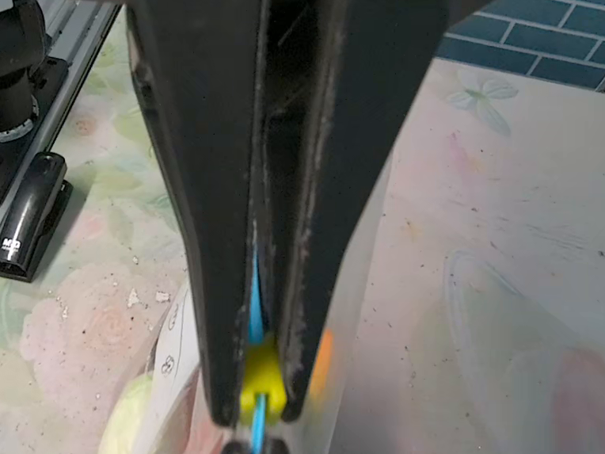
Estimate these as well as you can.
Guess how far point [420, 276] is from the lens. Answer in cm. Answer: 53.4 centimeters
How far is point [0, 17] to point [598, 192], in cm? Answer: 64.9 centimeters
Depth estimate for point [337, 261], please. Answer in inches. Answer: 4.0 inches
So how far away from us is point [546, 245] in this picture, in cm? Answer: 59.4 centimeters
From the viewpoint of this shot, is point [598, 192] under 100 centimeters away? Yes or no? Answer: yes
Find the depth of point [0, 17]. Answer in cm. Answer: 39.0 centimeters
